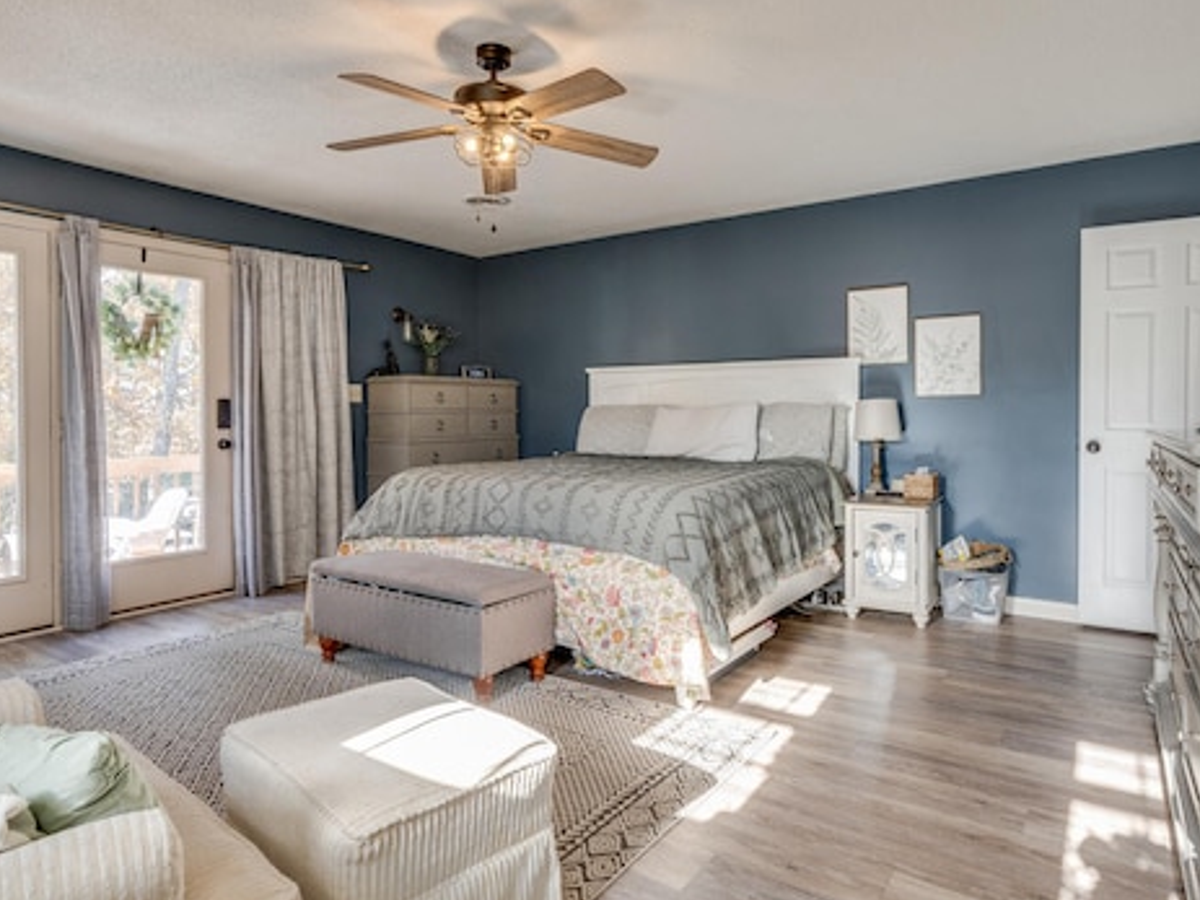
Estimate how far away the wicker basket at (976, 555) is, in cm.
409.0
